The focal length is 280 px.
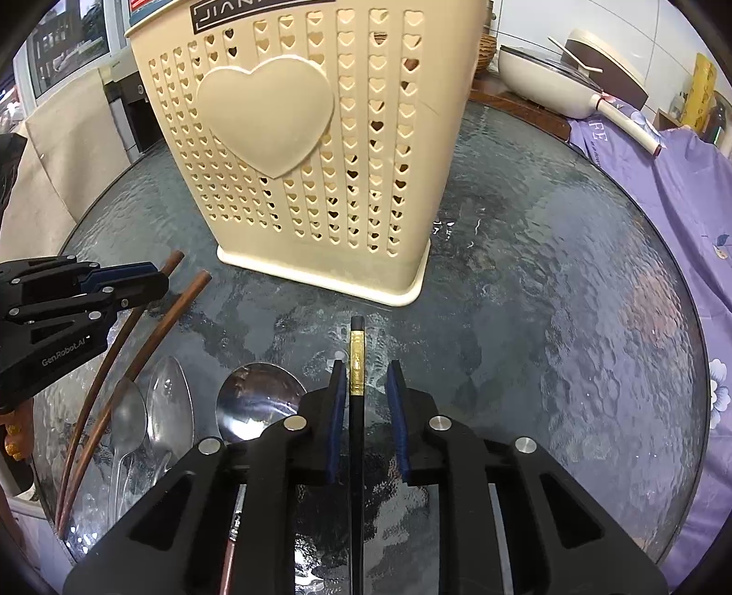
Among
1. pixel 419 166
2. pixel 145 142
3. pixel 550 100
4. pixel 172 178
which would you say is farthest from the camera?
pixel 145 142

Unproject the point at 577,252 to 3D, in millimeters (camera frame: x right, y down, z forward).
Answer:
(178, -37, 188)

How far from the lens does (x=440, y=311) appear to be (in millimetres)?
154

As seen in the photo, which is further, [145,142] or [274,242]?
[145,142]

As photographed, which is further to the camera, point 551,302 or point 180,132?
point 551,302

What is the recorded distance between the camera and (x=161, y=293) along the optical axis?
14.8cm

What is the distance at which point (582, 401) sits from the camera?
121 mm

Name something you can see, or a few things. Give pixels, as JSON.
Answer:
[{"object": "white pan", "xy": [550, 77]}, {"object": "gold band", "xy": [356, 368]}]

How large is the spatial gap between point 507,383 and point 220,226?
7.14 inches

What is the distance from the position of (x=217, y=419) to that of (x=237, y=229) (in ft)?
0.33

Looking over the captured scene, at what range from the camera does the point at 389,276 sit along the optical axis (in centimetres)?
14.0

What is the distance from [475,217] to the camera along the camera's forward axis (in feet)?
0.67

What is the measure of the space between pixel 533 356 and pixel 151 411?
20.1 centimetres

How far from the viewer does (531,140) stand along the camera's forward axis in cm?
32.4

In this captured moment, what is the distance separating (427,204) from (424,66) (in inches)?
2.06

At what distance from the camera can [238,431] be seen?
11.2 cm

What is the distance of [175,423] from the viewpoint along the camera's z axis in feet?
0.32

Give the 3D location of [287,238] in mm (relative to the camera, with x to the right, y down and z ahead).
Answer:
(-39, -30, 138)
